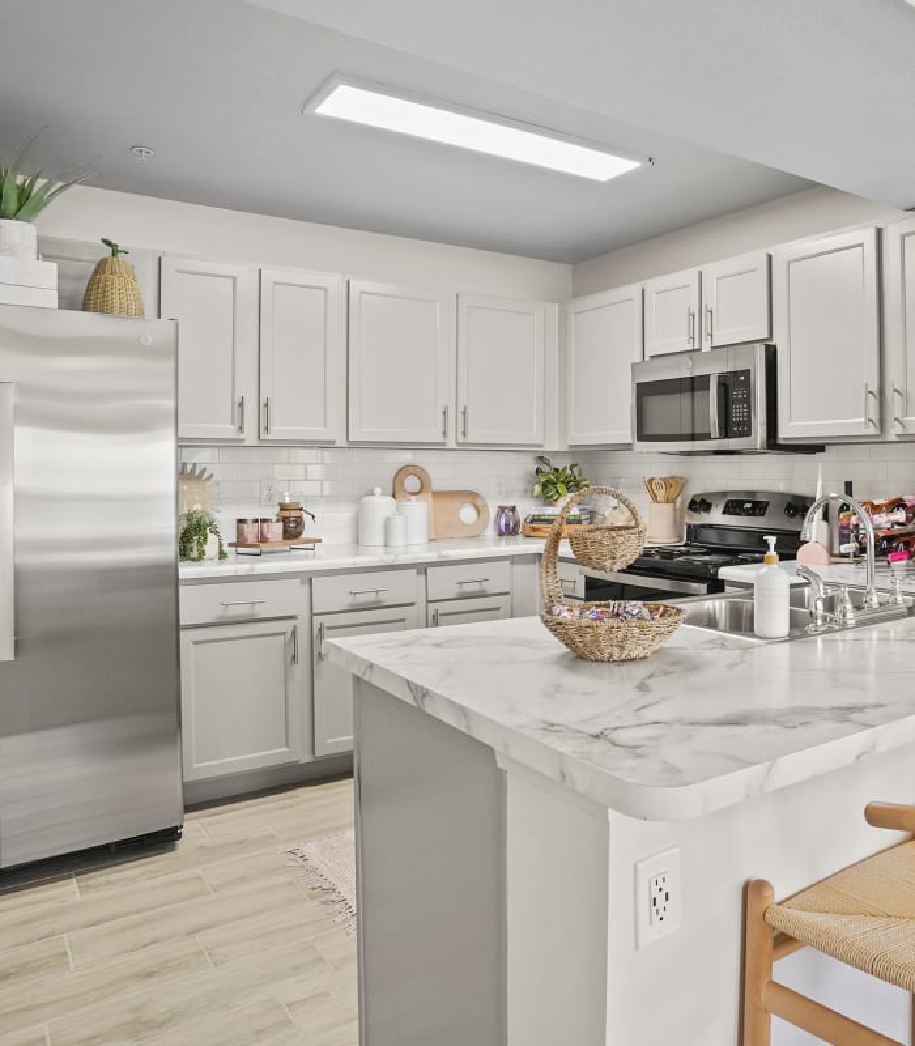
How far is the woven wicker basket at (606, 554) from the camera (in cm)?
149.1
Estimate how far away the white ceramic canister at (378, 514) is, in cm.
402.3
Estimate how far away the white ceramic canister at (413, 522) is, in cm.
409.0
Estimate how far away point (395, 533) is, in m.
3.984
